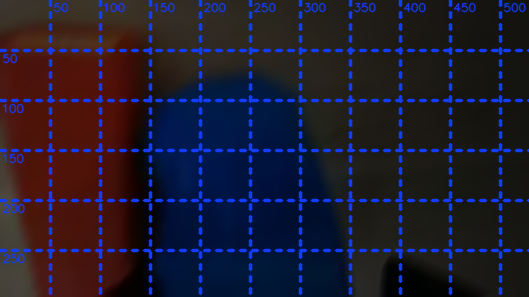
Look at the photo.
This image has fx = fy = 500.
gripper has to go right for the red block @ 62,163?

No.

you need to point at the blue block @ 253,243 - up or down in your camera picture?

up

